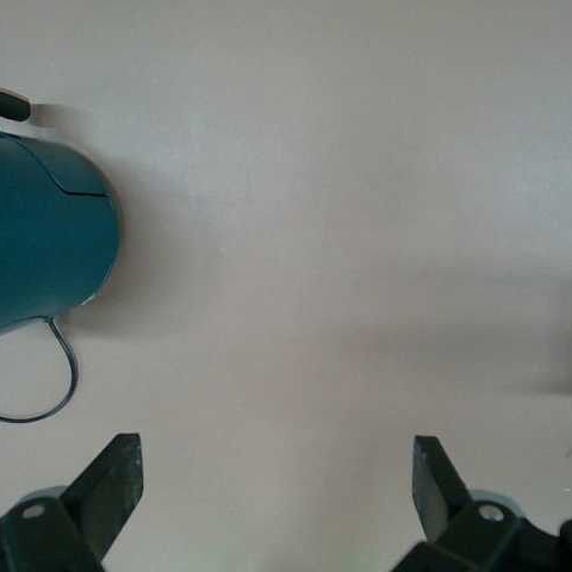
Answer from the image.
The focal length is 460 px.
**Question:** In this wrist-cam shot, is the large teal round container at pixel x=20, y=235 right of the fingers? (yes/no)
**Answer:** no

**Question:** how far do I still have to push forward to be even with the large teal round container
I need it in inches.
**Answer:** ~10 in

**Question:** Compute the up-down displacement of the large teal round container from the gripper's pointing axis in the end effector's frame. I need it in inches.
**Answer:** 4 in up

